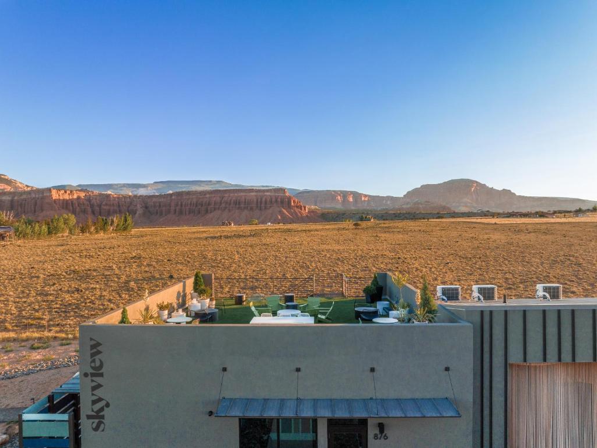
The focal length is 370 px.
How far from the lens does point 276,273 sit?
29.5 meters

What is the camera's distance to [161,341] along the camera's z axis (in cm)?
655

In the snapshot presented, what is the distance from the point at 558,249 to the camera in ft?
123

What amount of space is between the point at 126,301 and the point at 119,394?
18191 millimetres

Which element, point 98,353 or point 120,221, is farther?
point 120,221

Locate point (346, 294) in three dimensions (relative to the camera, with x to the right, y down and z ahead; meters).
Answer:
(2.00, 2.95, 15.27)

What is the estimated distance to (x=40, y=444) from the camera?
7716 mm

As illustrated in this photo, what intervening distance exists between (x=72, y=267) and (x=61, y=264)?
2.49m

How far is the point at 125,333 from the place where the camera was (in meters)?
6.56

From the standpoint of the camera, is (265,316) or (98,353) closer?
(98,353)

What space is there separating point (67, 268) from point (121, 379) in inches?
1254

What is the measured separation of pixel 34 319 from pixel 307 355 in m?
20.6

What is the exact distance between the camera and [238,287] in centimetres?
2521

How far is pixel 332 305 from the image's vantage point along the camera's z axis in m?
11.4

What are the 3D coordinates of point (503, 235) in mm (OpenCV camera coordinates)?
(27353, 1587, 48799)

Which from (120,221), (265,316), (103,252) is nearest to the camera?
(265,316)

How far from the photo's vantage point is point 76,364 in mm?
15185

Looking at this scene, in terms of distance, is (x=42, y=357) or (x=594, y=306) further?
(x=42, y=357)

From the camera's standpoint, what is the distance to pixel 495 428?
6797 mm

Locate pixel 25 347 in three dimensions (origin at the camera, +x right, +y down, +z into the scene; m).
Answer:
(-12.45, 5.66, 16.72)

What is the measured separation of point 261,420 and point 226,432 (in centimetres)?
65

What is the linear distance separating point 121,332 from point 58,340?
47.1 ft

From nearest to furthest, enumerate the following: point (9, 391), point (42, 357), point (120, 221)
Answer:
point (9, 391), point (42, 357), point (120, 221)
